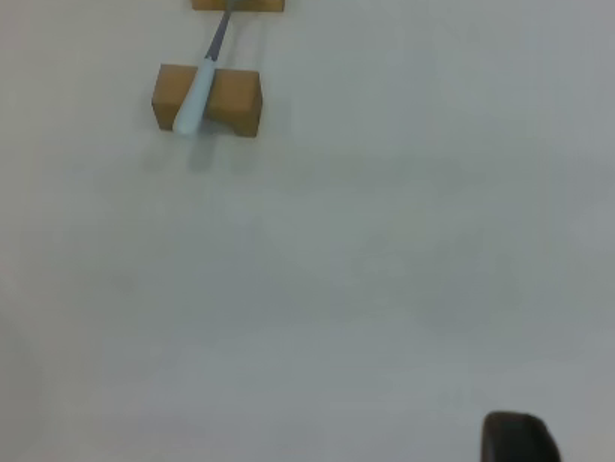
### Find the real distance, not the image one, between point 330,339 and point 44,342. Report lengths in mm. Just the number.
166

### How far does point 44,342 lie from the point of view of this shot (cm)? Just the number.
53.5

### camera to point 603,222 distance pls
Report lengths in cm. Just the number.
56.6

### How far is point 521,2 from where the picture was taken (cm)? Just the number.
65.3

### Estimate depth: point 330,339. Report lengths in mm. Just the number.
532

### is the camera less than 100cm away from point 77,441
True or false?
true

